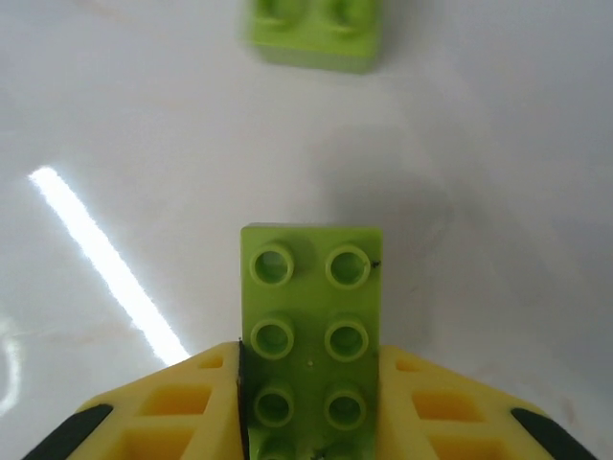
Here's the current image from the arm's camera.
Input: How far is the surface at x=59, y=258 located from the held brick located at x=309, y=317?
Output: 10 centimetres
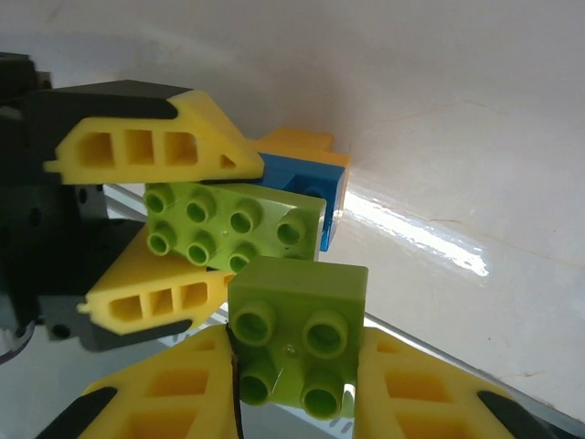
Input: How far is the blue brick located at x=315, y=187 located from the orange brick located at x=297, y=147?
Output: 4 centimetres
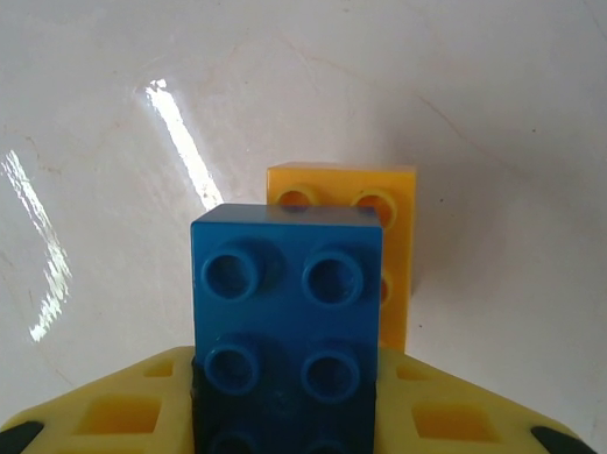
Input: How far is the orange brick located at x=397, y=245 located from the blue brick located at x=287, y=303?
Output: 4 centimetres
